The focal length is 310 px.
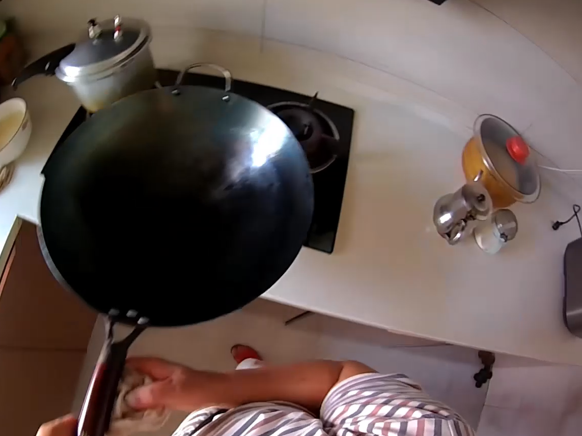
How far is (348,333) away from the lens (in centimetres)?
132.7

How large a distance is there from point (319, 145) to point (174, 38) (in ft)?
1.78

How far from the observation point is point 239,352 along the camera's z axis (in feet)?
4.14

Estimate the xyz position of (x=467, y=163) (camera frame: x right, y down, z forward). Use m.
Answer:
(0.475, -0.152, 0.733)

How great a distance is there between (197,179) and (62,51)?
0.46 m

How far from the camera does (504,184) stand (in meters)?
0.64

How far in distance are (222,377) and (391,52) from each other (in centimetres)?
85.7

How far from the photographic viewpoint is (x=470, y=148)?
716mm

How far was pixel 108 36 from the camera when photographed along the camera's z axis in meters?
0.50

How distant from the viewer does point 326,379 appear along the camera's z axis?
0.35 m

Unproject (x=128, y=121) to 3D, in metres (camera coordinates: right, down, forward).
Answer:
(-0.240, -0.153, 0.413)

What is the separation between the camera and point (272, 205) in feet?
1.51

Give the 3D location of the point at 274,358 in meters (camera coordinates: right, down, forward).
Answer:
(-0.062, 0.639, 1.331)

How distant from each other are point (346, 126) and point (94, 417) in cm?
76.4

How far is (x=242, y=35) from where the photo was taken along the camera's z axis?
74.1cm

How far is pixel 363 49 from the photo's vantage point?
753 mm
